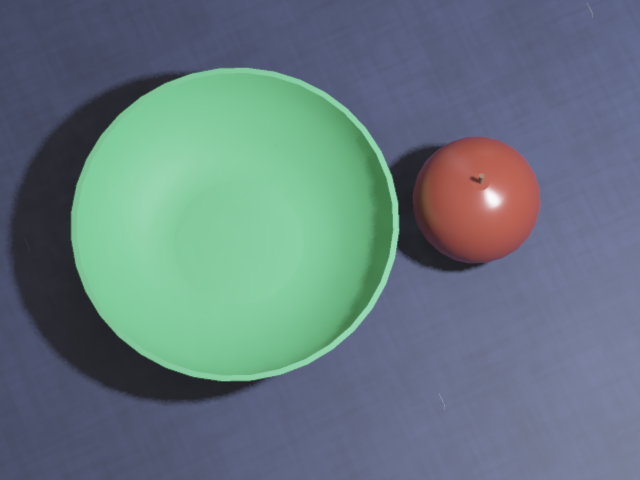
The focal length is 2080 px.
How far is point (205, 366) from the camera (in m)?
1.130
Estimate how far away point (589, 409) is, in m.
1.153
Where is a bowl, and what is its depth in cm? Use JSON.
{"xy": [235, 224], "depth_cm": 118.1}
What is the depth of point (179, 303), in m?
1.167
